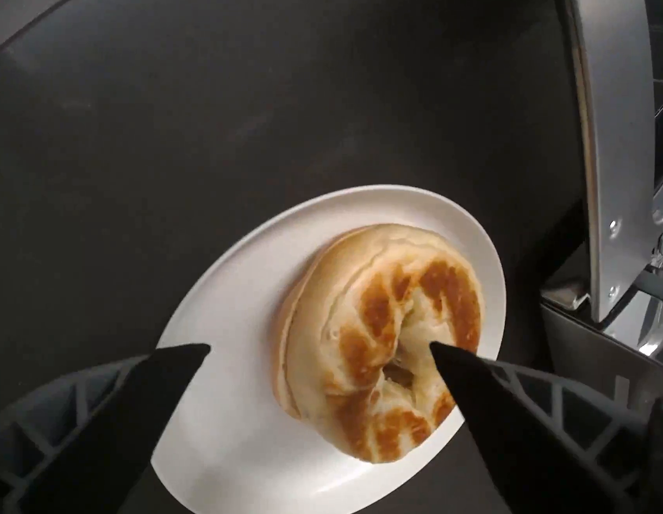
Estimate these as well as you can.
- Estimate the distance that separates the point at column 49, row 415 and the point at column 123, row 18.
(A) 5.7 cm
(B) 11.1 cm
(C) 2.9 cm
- (B)
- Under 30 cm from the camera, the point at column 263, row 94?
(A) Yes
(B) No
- (A)
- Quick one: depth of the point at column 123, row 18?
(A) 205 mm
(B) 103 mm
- (B)
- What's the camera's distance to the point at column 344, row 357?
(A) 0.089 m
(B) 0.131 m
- (B)
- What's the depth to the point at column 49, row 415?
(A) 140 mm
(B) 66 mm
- (B)
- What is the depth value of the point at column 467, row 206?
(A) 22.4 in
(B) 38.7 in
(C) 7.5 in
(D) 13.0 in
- (C)
